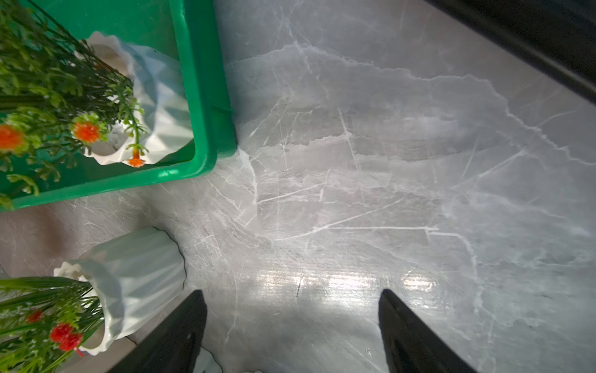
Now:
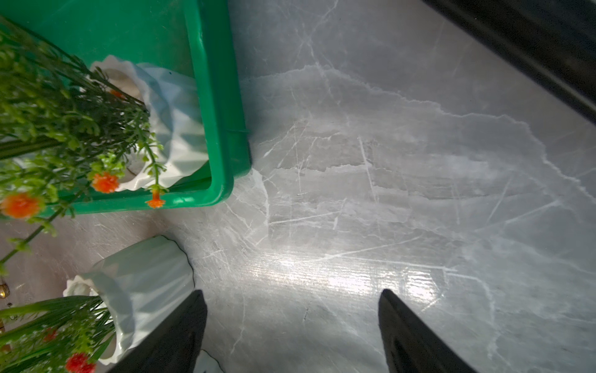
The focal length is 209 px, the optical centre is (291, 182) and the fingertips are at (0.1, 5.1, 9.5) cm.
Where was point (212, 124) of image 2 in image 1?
[195, 95]
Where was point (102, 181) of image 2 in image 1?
[83, 129]
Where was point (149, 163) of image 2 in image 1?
[130, 125]
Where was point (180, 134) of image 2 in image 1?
[165, 107]
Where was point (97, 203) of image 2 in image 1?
[84, 186]
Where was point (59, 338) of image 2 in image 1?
[44, 319]
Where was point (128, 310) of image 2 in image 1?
[117, 294]
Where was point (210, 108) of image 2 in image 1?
[193, 78]
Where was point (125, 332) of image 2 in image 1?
[114, 317]
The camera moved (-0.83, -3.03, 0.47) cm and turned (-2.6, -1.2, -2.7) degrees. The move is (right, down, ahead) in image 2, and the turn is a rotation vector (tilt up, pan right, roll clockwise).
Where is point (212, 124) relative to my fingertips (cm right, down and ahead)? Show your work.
In image 1: (195, 95)
Lens distortion: small
Without the rotation = (195, 95) rotated by (2.6, 1.2, 2.7) degrees = (203, 80)
Disparity in y = 80 - 124 = -44 px
Pixels from centre = 80 - 182 = -102 px
Depth = (focal length * move down - pixels from centre * move ahead) / disparity = (209 * (-3.03) - (-102) * 0.47) / (-44) = (-633.27 - (-47.94)) / (-44) = -585.33 / (-44) = 13.3 cm
Right of the camera: about -5.0 cm
Down from the camera: about -3.4 cm
From the fingertips = (right, down, depth) - fingertips = (-5.0, -3.4, 13.3) - (0.1, 5.1, 9.5) = (-5.1, -8.5, 3.8) cm
Between the fingers? no
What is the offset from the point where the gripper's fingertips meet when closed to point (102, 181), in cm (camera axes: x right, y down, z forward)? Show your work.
In image 1: (83, 129)
Lens distortion: small
Without the rotation = (83, 129) rotated by (2.6, 1.2, 2.7) degrees = (92, 110)
Disparity in y = 110 - 181 = -71 px
Pixels from centre = 110 - 182 = -72 px
Depth = (focal length * move down - pixels from centre * move ahead) / disparity = (209 * (-3.03) - (-72) * 0.47) / (-71) = (-633.27 - (-33.84)) / (-71) = -599.43 / (-71) = 8.4 cm
Right of the camera = (x - centre x) * depth / focal length = (102 - 291) * 8.4 / 209 = -7.6 cm
Down from the camera = (y - centre y) * depth / focal length = (181 - 182) * 8.4 / 209 = 0.0 cm
From the fingertips = (right, down, depth) - fingertips = (-7.6, 0.0, 8.4) - (0.1, 5.1, 9.5) = (-7.7, -5.1, -1.1) cm
Between the fingers? no
